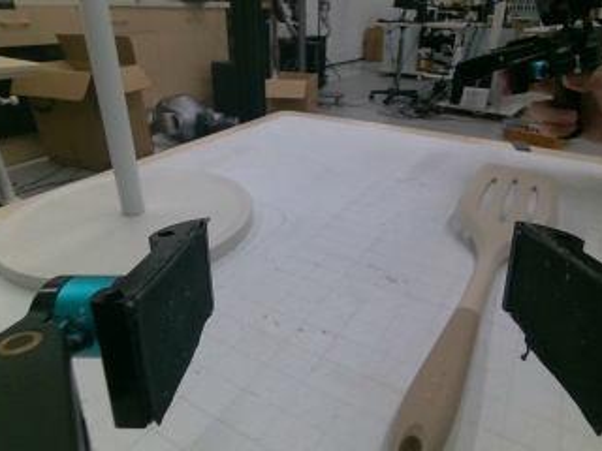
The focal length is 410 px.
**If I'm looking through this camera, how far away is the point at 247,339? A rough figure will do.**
~24cm

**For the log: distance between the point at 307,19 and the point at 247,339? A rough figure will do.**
~416cm

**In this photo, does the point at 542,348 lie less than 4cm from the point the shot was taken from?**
No

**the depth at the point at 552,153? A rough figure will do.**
~55cm

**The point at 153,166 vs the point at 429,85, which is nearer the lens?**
The point at 153,166

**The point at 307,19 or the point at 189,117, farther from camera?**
The point at 307,19

